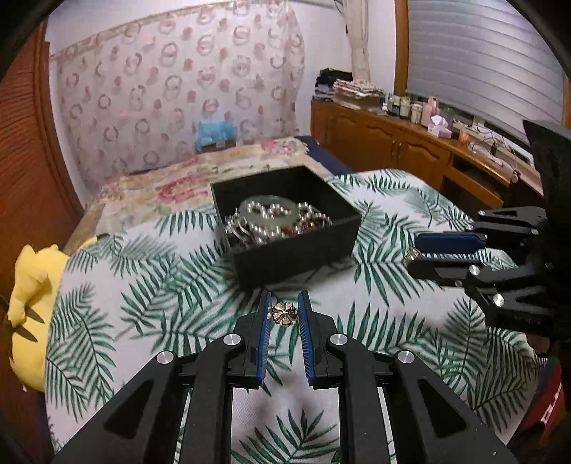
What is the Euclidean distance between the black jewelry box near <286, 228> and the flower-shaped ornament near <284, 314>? 5.2in
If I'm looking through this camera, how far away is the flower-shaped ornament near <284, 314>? 4.7in
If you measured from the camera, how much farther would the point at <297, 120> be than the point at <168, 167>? 32.2in
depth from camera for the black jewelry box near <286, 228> 9.4in
